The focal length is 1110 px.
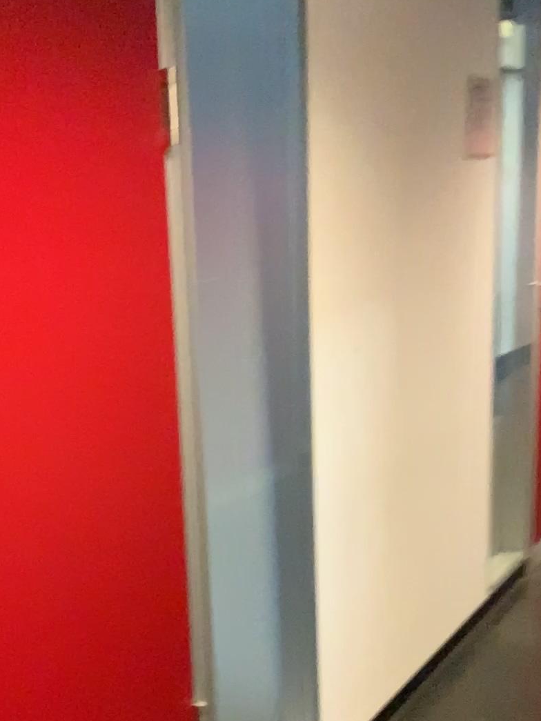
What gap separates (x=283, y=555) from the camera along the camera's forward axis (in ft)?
8.26

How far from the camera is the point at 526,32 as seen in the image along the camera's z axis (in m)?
3.68

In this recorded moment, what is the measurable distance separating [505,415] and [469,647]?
0.78 meters

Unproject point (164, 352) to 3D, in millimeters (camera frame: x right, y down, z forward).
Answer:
(-183, -13, 1906)

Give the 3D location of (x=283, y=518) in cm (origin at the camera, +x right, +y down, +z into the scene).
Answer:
(3, 36, 250)

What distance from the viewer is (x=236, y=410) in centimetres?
256

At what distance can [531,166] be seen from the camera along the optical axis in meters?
3.80

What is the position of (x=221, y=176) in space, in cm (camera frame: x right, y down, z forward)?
(-11, -40, 249)

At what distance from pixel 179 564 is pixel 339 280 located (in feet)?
2.69

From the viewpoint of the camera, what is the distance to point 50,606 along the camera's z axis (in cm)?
165

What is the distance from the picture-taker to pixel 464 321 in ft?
10.6

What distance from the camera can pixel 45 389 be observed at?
1.63m

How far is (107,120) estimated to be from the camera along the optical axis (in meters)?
1.73

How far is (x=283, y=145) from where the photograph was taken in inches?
92.4
